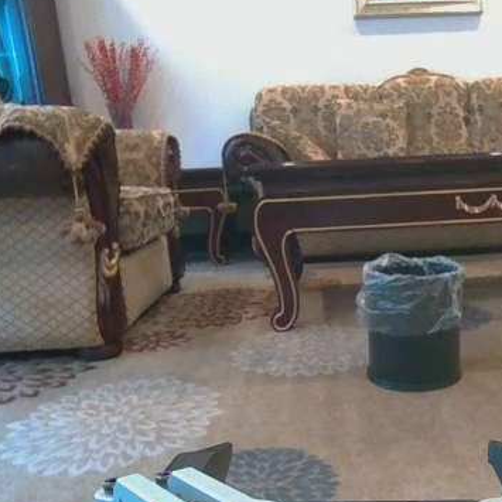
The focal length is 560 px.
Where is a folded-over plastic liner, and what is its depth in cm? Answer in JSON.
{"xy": [410, 296], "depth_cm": 119.6}
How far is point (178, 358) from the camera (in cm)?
156.5
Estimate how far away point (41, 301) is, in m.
1.480
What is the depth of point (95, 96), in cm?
344.3
